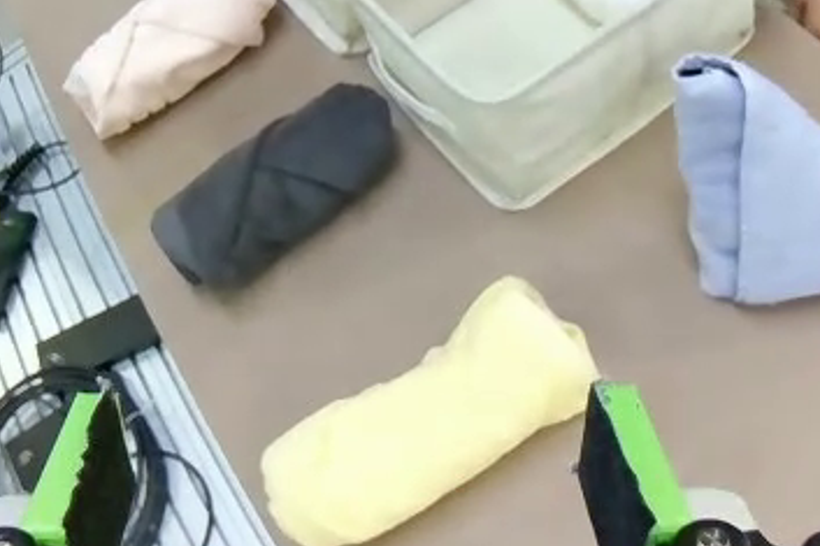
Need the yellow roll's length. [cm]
It's about 22.5 cm long.
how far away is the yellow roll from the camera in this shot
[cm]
It's roughly 49.6 cm from the lens.
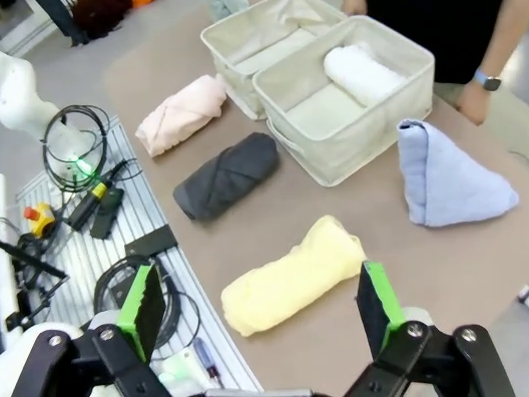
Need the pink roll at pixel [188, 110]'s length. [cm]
It's about 21.3 cm long.
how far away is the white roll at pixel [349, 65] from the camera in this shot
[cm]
It's roughly 70.2 cm from the lens.
